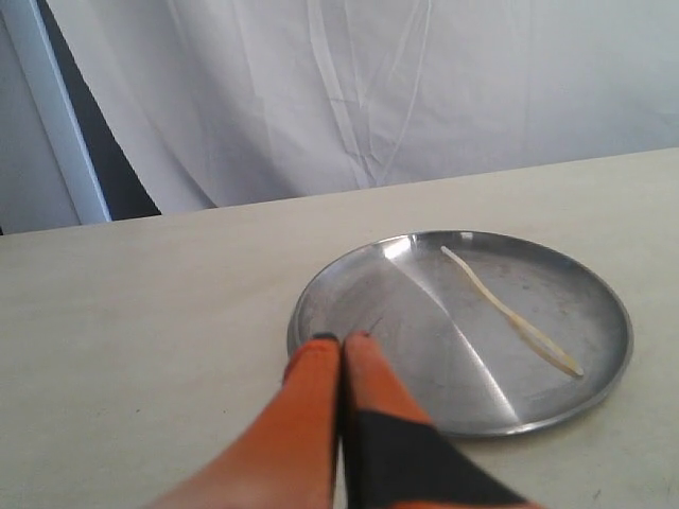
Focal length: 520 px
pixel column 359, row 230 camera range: 0.597 metres
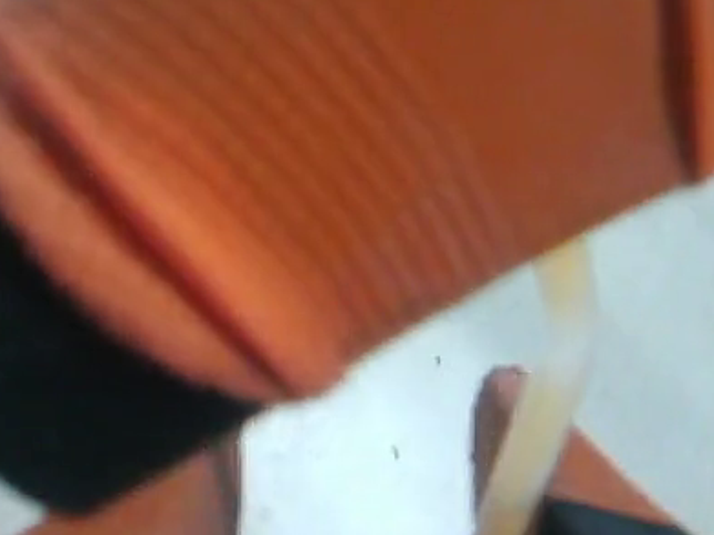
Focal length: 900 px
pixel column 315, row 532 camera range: 0.320 metres
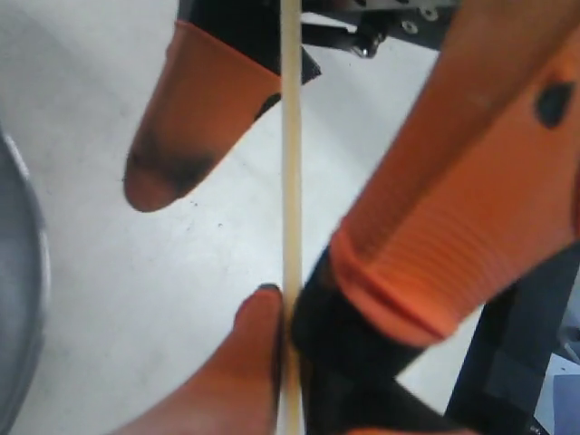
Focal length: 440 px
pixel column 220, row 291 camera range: 0.260 metres
